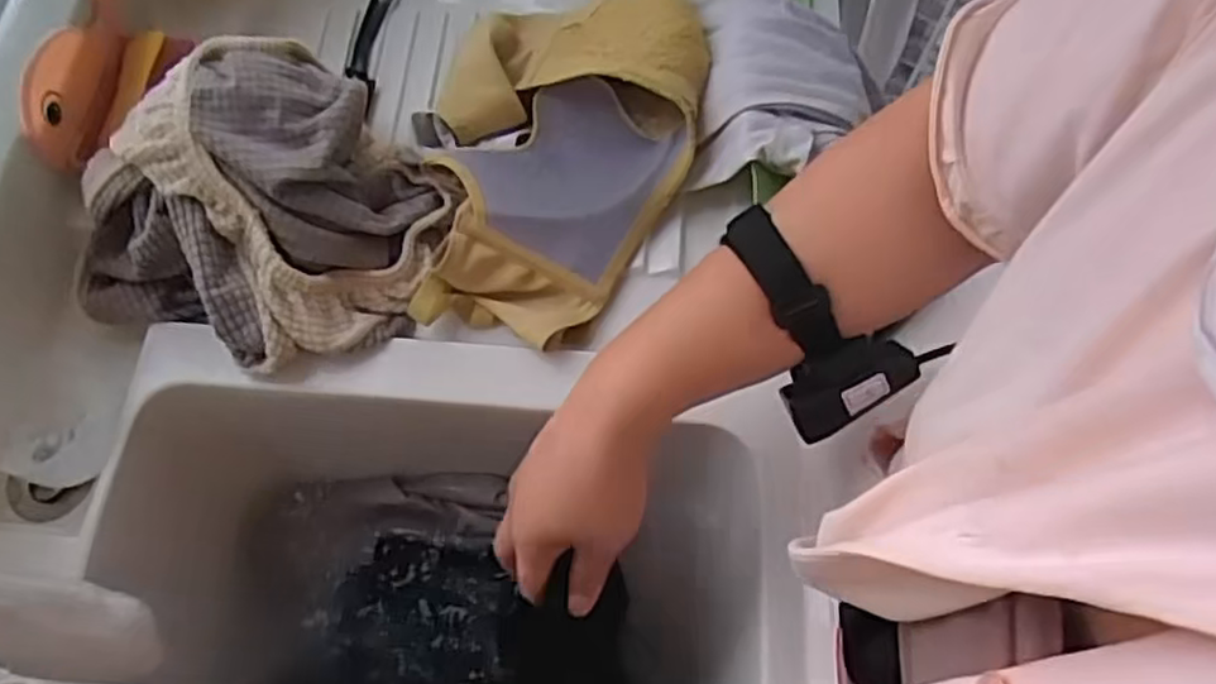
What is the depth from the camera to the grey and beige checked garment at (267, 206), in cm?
57.4
